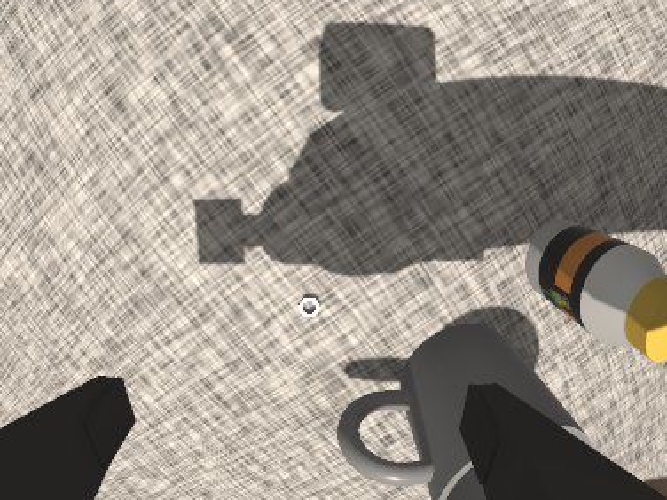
The bottle located at (x=611, y=289) lies at roughly 128 mm from the camera.
The distance between the lens and the point at (x=121, y=495) is 236 mm.
The camera sees the nut located at (x=309, y=298) at a depth of 192 mm.
distance from the bottle located at (x=611, y=289) to the mug located at (x=439, y=419) is roughly 87 mm
From the camera's viewpoint, the closer of the mug located at (x=439, y=419) and the point at (x=306, y=121) is the mug located at (x=439, y=419).
Looking through the camera, the point at (x=306, y=87) is about 172 mm away.
The distance from the camera to the point at (x=630, y=277) is 124 mm.
